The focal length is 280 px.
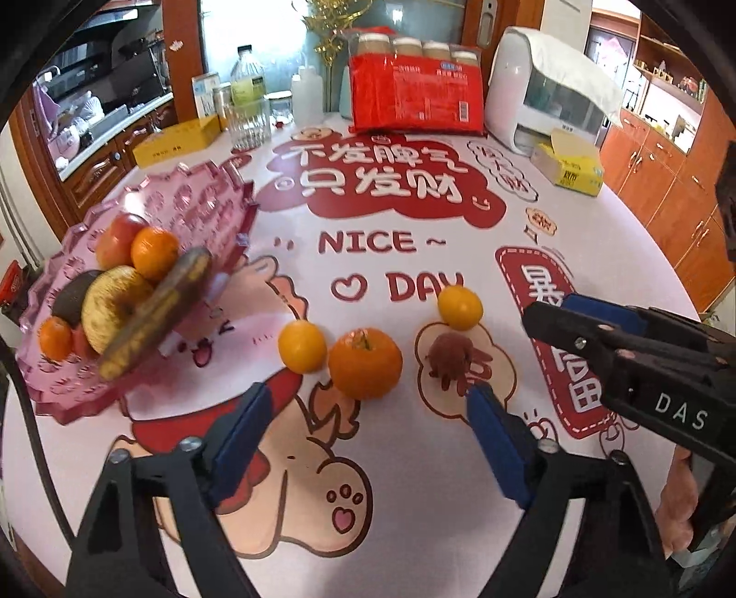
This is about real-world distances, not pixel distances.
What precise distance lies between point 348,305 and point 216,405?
12.5cm

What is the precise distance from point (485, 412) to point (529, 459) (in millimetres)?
31

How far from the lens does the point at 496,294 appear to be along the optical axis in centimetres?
23.8

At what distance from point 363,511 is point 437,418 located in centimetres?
7.7

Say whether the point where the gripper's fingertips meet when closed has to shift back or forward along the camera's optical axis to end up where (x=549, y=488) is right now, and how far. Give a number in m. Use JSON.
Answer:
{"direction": "back", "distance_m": 0.078}

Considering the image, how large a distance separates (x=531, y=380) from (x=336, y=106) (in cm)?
65.1

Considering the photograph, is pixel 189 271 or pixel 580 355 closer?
pixel 580 355

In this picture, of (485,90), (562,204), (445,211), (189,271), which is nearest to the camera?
(189,271)

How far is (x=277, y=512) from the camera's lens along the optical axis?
5.23 inches

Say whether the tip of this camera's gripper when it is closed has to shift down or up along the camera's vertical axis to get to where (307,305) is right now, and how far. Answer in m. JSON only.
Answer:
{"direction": "up", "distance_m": 0.040}

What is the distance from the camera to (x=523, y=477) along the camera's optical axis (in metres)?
0.061

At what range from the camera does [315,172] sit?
1.125 feet

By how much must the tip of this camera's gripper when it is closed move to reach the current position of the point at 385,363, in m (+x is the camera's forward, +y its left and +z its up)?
(0.030, -0.011, 0.005)

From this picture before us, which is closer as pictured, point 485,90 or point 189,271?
point 189,271

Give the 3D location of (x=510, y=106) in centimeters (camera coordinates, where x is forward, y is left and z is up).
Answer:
(39.2, -28.4, 40.4)

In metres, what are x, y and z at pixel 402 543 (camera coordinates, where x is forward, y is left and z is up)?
(0.126, -0.022, -0.137)

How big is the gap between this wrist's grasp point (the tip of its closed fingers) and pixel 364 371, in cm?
2.6

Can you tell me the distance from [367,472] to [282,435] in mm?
58

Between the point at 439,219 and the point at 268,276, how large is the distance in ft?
0.625

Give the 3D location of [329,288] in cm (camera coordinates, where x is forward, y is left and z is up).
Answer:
(23.0, 3.0, 1.9)

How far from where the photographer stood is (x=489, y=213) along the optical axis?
0.313 meters

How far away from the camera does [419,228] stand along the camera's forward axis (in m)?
0.283

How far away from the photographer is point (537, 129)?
39.2 cm

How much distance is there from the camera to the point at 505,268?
25.8 cm

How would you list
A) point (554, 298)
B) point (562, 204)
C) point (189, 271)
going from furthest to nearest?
point (562, 204) → point (554, 298) → point (189, 271)

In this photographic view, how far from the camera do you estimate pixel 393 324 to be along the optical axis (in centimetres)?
21.4

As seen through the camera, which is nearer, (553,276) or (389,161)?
(553,276)
